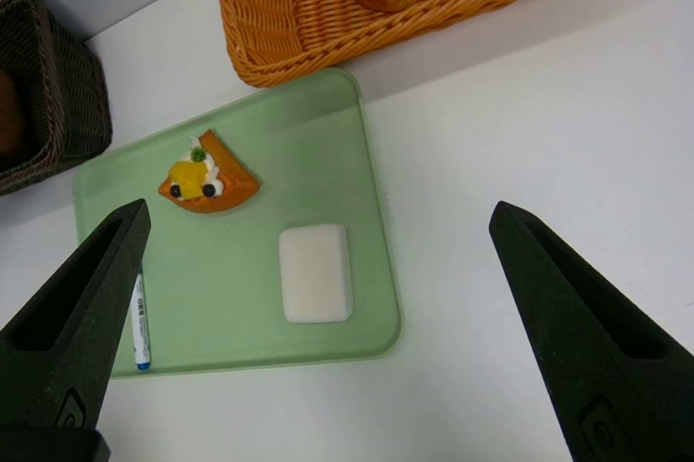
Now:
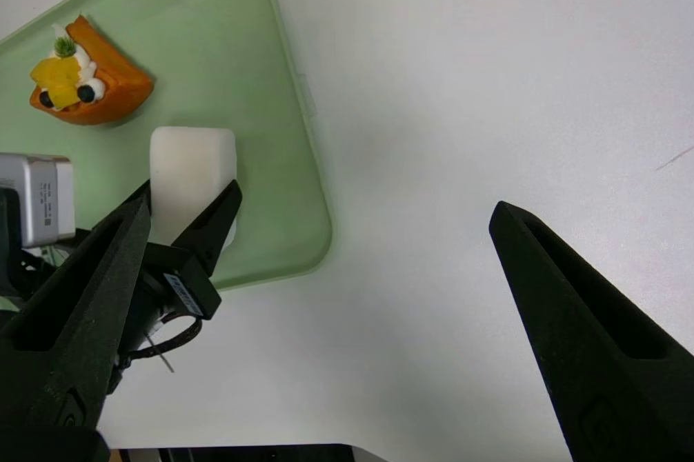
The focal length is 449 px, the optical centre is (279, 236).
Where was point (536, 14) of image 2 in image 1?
[582, 170]
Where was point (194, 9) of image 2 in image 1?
[301, 133]
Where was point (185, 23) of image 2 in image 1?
[292, 143]
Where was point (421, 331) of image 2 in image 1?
[474, 422]
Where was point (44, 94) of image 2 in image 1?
[175, 187]
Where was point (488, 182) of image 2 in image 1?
hidden
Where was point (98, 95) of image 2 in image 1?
[218, 192]
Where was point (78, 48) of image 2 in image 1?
[208, 155]
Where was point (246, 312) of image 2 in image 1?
[316, 387]
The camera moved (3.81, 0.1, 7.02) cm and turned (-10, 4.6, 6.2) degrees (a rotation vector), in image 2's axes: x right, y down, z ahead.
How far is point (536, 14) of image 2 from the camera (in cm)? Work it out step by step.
Same point in image 1: (582, 170)
Lens distortion: small
Without the rotation = (582, 170) rotated by (10, -4.6, -6.2) degrees = (532, 61)
Shift in y = 61 - 14 = 47 px
Pixels from centre = 61 - 236 = -175 px
Depth = (focal length * move down - pixels from centre * move ahead) / shift = (449 * 0.1 - (-175) * 7.02) / 47 = (44.9 - (-1228.5)) / 47 = 1273.4 / 47 = 27.1 cm
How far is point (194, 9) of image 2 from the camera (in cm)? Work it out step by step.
Same point in image 1: (301, 133)
Lens distortion: small
Without the rotation = (301, 133) rotated by (10, -4.6, -6.2) degrees = (249, 46)
Shift in x = 249 - 194 = 55 px
Pixels from centre = 249 - 279 = -30 px
Depth = (focal length * move right - pixels from centre * move ahead) / shift = (449 * 3.81 - (-30) * 7.02) / 55 = (1710.69 - (-210.6)) / 55 = 1921.29 / 55 = 34.9 cm
